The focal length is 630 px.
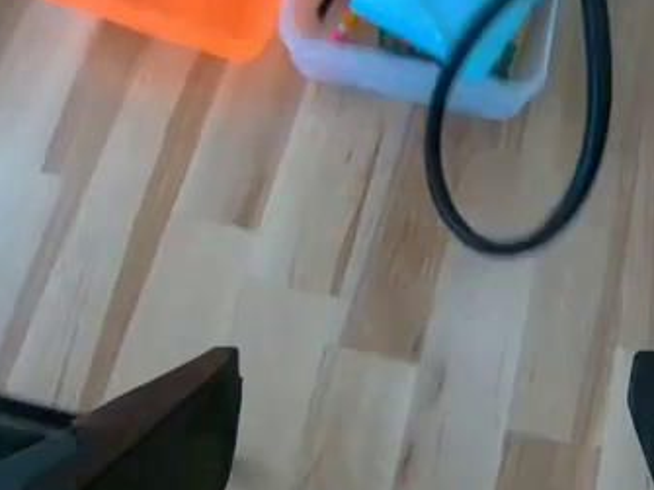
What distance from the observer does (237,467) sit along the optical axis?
280 mm

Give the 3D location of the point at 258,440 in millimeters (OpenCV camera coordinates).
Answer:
(-30, 87, 284)

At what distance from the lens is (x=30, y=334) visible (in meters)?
0.307

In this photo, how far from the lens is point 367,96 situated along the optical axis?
0.344 m

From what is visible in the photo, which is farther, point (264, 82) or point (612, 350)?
point (264, 82)

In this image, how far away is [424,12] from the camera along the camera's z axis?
321 millimetres

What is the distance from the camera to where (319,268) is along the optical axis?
311mm

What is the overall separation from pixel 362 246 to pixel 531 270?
0.085 meters

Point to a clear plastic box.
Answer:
[420, 79]

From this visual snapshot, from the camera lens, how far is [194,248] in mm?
318

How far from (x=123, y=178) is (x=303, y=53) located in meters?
0.110

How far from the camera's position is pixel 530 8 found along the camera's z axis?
332mm

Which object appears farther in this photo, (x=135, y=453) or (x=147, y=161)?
(x=147, y=161)

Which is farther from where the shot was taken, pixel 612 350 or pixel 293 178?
pixel 293 178

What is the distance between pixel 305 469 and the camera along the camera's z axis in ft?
0.912

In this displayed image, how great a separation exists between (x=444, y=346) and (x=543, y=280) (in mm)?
60

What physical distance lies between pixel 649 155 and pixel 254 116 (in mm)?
210

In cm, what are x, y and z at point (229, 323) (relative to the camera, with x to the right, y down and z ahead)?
(-4.5, 3.7, 30.4)
